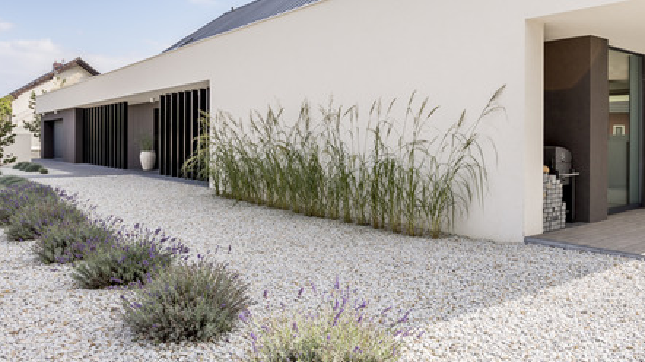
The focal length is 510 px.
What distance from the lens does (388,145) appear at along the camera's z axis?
5799mm

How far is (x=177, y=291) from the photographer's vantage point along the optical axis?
2.91 meters

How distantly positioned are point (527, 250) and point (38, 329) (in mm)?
3477

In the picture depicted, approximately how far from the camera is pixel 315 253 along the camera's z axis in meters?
4.66

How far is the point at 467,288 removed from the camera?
336 cm

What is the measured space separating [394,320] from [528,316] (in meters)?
0.76

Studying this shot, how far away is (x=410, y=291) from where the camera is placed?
11.1 feet

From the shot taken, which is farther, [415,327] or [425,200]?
[425,200]

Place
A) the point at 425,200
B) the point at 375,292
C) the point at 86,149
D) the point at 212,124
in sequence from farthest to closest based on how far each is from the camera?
the point at 86,149 → the point at 212,124 → the point at 425,200 → the point at 375,292

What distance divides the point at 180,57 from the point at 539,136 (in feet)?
27.8

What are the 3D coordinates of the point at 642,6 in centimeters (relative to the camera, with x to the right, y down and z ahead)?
(263, -143, 370)

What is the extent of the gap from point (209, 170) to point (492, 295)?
6.47 meters

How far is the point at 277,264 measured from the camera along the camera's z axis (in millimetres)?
4297

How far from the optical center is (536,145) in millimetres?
4534

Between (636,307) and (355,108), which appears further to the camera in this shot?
(355,108)

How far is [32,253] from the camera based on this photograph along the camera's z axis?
4.90m

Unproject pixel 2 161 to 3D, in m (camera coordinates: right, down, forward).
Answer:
(-10.05, -0.75, 18.46)

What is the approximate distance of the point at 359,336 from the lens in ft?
6.67

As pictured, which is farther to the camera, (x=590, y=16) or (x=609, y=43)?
(x=609, y=43)

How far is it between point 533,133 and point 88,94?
51.5ft

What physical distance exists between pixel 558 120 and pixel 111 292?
4556 millimetres

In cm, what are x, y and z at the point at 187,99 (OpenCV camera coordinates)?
(-285, -181, 1167)

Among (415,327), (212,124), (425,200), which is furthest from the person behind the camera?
(212,124)
